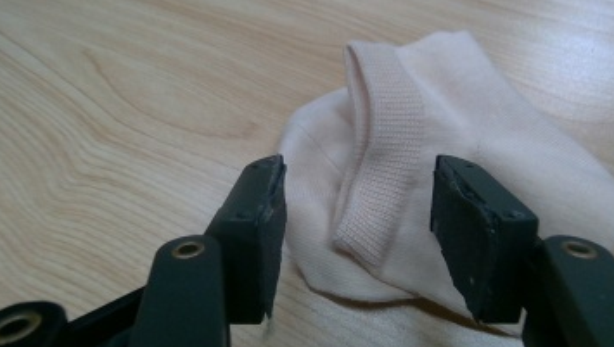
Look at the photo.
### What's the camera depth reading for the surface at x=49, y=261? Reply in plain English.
The camera is separated from the surface at x=49, y=261 by 13 cm.

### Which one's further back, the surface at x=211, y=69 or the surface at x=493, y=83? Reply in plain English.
Between the surface at x=211, y=69 and the surface at x=493, y=83, the greater distance from the camera belongs to the surface at x=211, y=69.

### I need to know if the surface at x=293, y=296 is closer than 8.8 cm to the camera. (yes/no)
no

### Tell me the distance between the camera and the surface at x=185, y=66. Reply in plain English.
The picture puts the surface at x=185, y=66 at a depth of 17 cm.

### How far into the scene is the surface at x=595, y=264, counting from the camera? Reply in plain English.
The depth at the surface at x=595, y=264 is 6 cm.

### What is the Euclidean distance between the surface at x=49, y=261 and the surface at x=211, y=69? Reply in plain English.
The 3D distance between the surface at x=49, y=261 and the surface at x=211, y=69 comes to 9 cm.

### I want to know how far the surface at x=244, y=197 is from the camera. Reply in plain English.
The camera is separated from the surface at x=244, y=197 by 8 cm.

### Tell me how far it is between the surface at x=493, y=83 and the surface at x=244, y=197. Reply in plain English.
The surface at x=244, y=197 lies at a distance from the surface at x=493, y=83 of about 9 cm.

